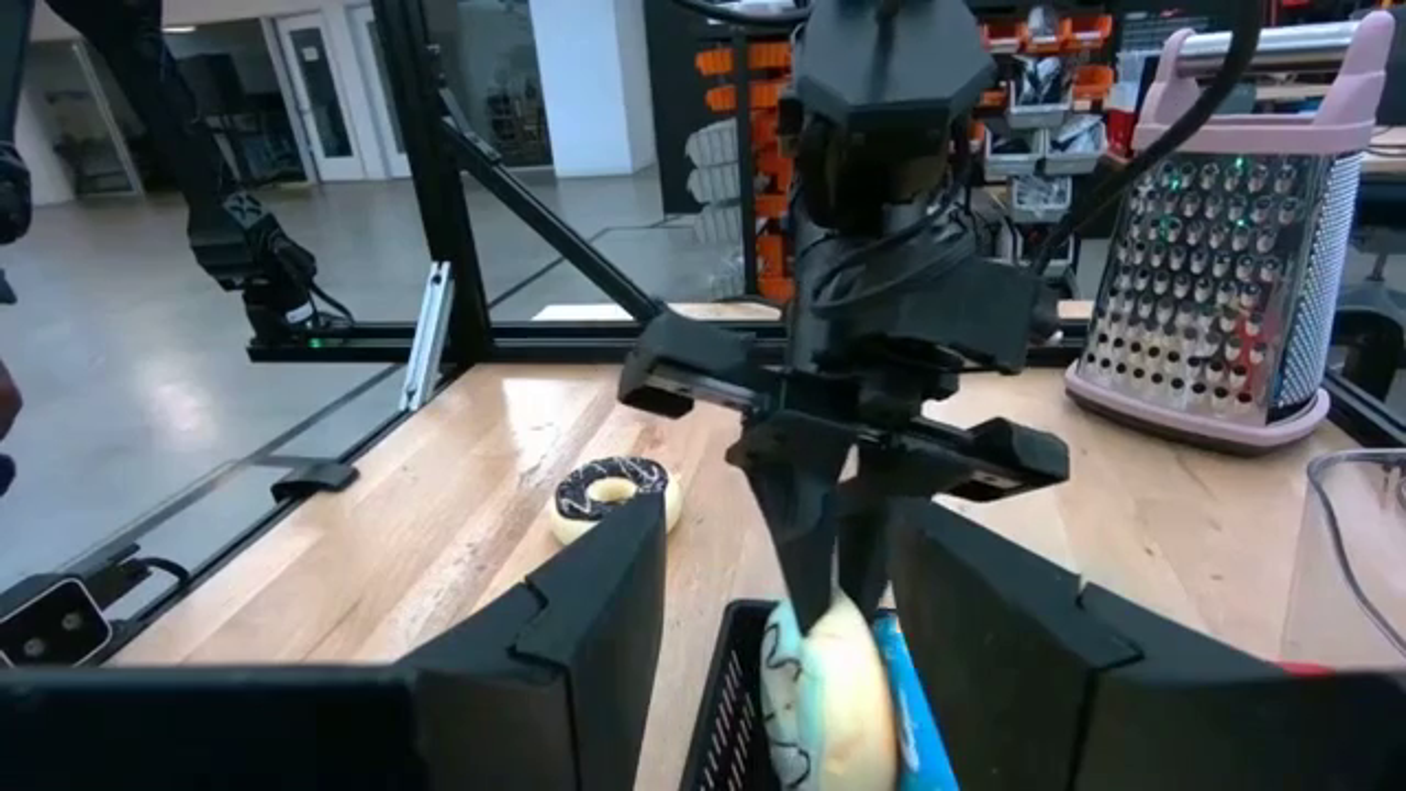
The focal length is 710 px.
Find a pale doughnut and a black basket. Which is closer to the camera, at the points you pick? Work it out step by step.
Pale doughnut: pixel (611, 480), depth ≈ 45.6 cm
Black basket: pixel (730, 759), depth ≈ 27.4 cm
Depths: 27.4 < 45.6
Closer: black basket
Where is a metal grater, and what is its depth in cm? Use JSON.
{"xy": [1202, 359], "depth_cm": 46.6}
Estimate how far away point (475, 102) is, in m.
5.28
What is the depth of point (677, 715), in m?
0.32
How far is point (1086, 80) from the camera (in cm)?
196.1
